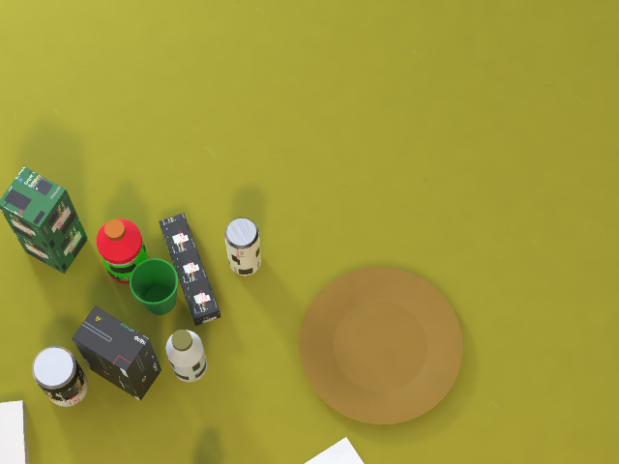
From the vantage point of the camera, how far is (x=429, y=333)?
2.009 meters

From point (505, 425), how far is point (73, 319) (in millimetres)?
703

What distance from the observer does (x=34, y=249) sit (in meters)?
2.007

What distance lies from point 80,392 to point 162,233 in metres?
0.290

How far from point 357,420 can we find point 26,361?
531mm

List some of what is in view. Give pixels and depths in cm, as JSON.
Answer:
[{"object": "box", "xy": [117, 353], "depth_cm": 181.8}]

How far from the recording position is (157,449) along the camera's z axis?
6.385 feet

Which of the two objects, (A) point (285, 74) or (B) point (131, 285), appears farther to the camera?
(A) point (285, 74)

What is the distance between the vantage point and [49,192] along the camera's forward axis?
1.873m

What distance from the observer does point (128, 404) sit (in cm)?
197.1

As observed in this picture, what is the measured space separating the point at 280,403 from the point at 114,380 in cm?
26.0

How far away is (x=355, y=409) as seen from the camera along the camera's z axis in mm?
1956

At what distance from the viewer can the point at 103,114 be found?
7.063 feet

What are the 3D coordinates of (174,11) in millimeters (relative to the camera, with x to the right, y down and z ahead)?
(-238, -390, 2227)

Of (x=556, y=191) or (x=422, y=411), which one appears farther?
(x=556, y=191)

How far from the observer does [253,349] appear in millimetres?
2004

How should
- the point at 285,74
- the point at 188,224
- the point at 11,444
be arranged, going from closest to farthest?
1. the point at 11,444
2. the point at 188,224
3. the point at 285,74

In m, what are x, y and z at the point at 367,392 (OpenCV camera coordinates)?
(0.090, 0.252, 1.974)
